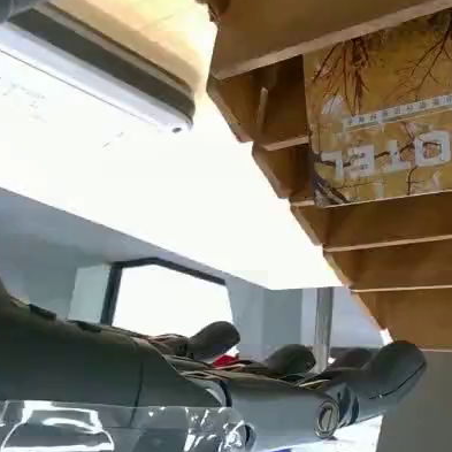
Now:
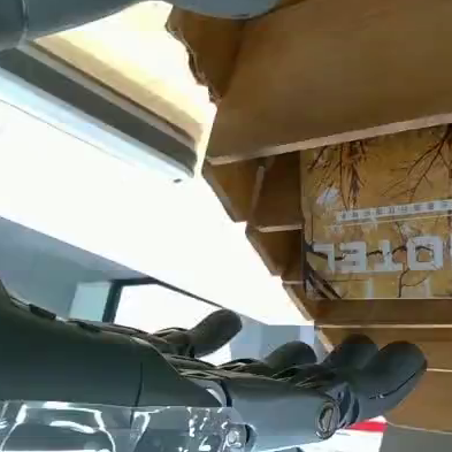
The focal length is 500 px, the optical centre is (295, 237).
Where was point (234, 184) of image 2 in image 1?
[238, 105]
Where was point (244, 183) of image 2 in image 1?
[248, 105]
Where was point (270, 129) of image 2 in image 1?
[274, 36]
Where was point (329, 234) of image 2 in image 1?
[336, 142]
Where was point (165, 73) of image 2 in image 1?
[156, 15]
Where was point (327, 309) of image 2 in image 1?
[336, 227]
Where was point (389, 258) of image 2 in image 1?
[397, 157]
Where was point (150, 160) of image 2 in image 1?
[148, 108]
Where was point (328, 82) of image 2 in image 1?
out of view
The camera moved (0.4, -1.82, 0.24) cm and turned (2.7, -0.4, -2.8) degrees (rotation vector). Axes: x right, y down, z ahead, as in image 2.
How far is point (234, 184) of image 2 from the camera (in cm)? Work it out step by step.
Same point in image 1: (238, 105)
Lens distortion: small
Corrected for the turn = (238, 105) rotated by (-2.7, 0.4, 2.8) degrees = (248, 127)
Parallax in y = 127 - 184 = -57 px
Pixels from centre = 127 - 237 = -110 px
Depth = (focal length * move down - pixels from centre * move ahead) / parallax = (500 * (-1.82) - (-110) * 0.24) / (-57) = (-910 - (-26.4)) / (-57) = -883.6 / (-57) = 15.5 cm
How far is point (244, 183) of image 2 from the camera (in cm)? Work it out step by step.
Same point in image 1: (248, 105)
Lens distortion: small
Corrected for the turn = (248, 105) rotated by (-2.7, 0.4, 2.8) degrees = (258, 128)
Parallax in y = 128 - 183 = -55 px
Pixels from centre = 128 - 237 = -109 px
Depth = (focal length * move down - pixels from centre * move ahead) / parallax = (500 * (-1.82) - (-109) * 0.24) / (-55) = (-910 - (-26.16)) / (-55) = -883.84 / (-55) = 16.1 cm
